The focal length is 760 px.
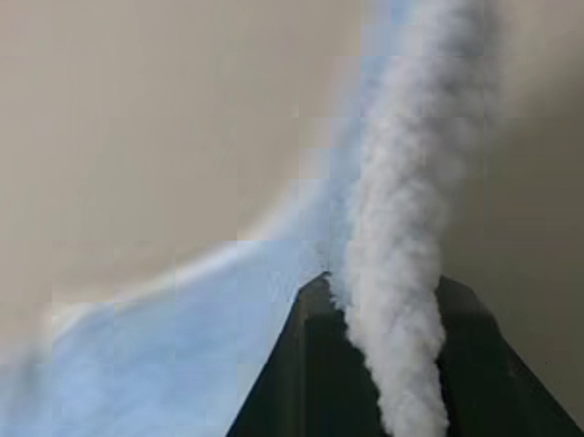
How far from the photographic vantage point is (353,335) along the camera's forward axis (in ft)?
0.226

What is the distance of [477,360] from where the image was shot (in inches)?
2.65

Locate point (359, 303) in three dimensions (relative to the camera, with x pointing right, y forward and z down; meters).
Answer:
(0.006, 0.070, 0.008)

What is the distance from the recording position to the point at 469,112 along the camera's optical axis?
7.6 centimetres

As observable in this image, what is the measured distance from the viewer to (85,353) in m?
0.253

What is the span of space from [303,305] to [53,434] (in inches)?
8.10

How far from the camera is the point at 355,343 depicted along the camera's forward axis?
0.225ft

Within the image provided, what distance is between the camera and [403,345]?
67 mm

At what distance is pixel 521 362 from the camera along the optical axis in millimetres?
69

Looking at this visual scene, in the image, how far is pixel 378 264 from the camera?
7.1 cm

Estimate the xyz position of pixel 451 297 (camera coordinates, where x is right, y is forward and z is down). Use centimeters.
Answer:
(1.5, 7.1, 0.7)

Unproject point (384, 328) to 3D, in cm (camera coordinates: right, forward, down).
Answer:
(0.8, 6.8, 1.0)

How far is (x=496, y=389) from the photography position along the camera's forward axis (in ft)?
0.216
